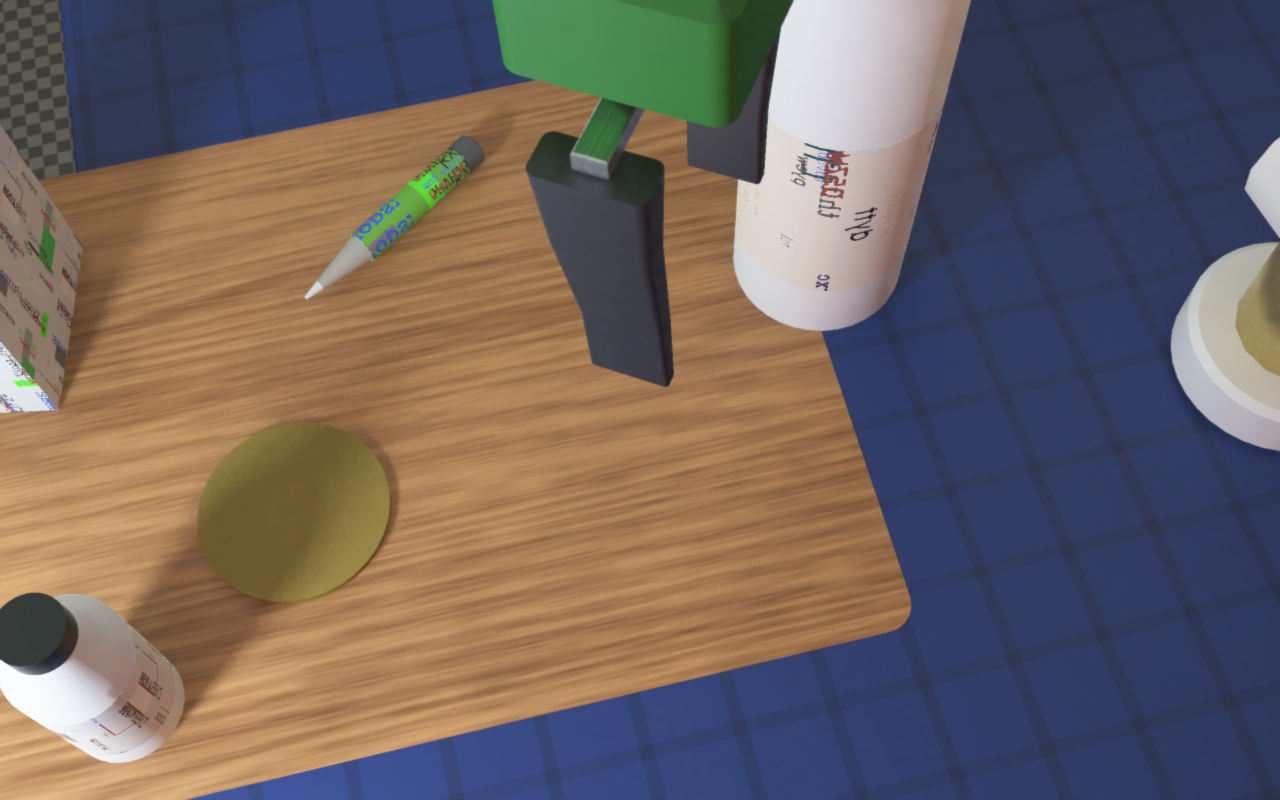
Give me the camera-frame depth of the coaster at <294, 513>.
Its depth is about 71.1 centimeters.

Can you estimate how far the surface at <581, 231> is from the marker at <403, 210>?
roughly 45.6 centimeters

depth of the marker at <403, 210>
77.3 centimeters.

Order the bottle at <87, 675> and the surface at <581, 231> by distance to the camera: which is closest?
That's the surface at <581, 231>.

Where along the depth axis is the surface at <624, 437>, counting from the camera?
The surface at <624, 437> sits about 73.0 centimeters away.

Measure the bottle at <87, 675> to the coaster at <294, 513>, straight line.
The distance is about 14.5 centimeters.

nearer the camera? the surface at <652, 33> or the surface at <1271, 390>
The surface at <652, 33> is closest.

